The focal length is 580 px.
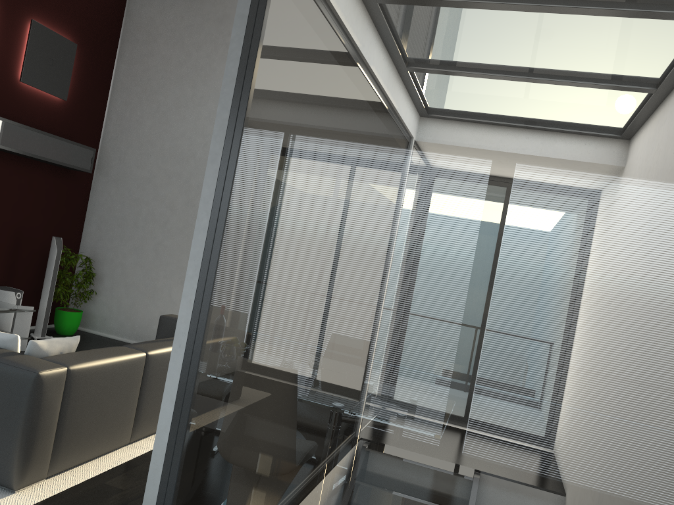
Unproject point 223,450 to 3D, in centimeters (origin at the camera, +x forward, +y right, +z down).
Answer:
(194, -38, 66)

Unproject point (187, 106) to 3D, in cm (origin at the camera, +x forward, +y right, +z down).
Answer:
(725, -186, -181)

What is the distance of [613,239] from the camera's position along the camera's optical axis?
64.9 inches

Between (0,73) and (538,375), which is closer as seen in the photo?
(538,375)

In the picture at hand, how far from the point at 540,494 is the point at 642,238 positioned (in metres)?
0.78

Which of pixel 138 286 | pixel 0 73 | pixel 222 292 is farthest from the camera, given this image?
pixel 138 286

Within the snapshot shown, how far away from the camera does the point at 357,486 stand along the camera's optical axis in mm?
1810

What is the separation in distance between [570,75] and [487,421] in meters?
1.04

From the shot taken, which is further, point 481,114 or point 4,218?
point 4,218

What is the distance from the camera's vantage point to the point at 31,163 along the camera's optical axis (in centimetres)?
660

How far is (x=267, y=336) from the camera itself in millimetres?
1922

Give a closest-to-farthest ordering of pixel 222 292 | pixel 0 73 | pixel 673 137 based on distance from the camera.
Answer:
1. pixel 673 137
2. pixel 222 292
3. pixel 0 73

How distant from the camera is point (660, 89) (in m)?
1.64

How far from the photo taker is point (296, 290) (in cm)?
190

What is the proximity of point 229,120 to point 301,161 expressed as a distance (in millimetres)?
306

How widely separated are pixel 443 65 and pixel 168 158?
6.02 m

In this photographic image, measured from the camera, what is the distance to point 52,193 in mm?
6969

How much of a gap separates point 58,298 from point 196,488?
573cm

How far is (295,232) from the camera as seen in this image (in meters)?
1.92

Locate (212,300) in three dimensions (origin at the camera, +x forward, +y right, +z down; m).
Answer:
(1.98, -0.42, 0.16)

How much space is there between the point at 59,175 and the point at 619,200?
6831 millimetres

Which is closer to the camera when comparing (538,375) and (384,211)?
(538,375)

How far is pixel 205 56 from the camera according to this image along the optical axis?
284 inches
